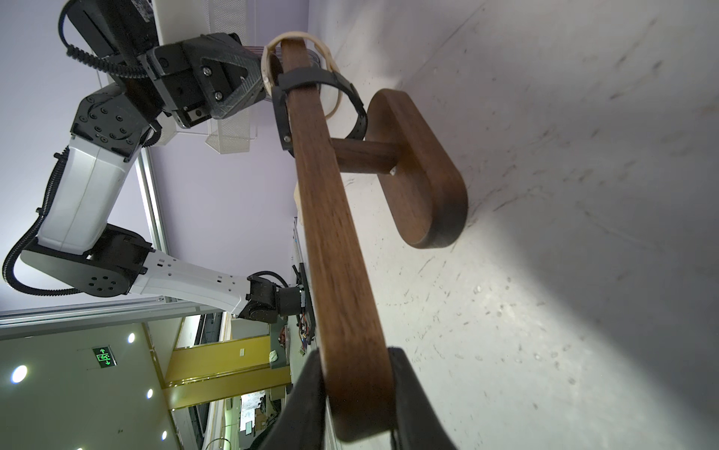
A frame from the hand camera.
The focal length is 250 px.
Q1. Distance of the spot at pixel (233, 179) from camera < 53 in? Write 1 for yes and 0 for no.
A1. 1

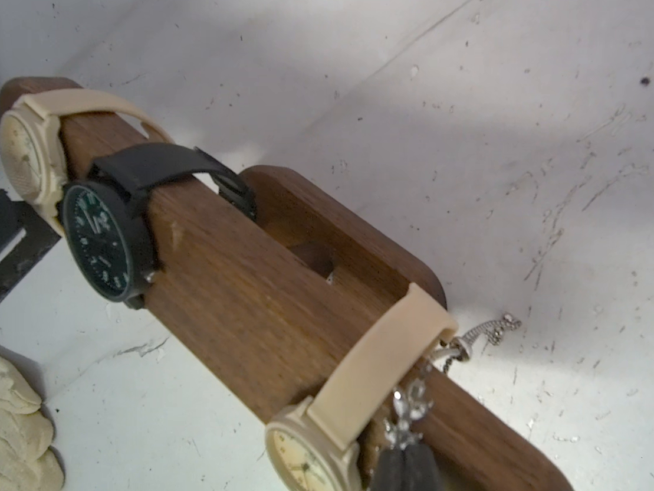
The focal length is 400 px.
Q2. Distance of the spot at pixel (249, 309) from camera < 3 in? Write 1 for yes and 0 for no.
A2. 0

